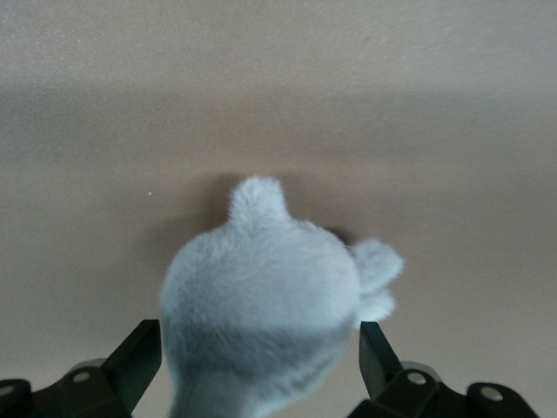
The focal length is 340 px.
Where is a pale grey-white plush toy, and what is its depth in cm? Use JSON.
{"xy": [261, 287], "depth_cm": 12.2}
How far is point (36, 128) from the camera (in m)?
0.143
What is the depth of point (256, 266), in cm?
12.5
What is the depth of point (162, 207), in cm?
16.3
